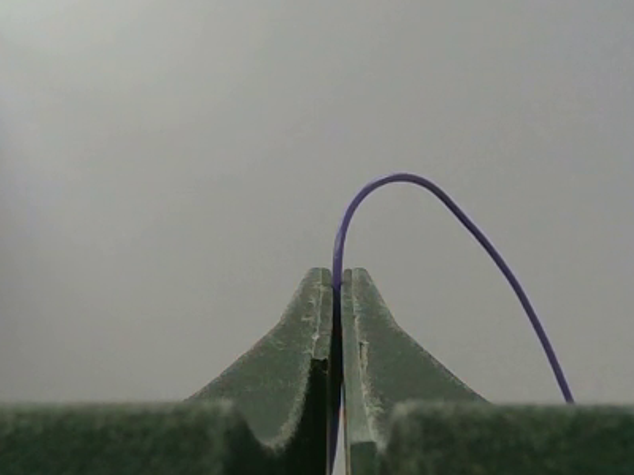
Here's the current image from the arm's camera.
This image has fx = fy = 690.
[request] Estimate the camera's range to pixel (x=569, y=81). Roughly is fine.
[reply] roughly 62 cm
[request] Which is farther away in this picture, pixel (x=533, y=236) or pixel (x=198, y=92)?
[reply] pixel (x=198, y=92)
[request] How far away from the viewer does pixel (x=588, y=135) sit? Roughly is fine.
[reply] roughly 62 cm
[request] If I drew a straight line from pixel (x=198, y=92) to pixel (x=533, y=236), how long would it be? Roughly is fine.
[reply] roughly 40 cm
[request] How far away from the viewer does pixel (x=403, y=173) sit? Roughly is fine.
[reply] roughly 70 cm
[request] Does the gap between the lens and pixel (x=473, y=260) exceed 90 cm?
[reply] nope
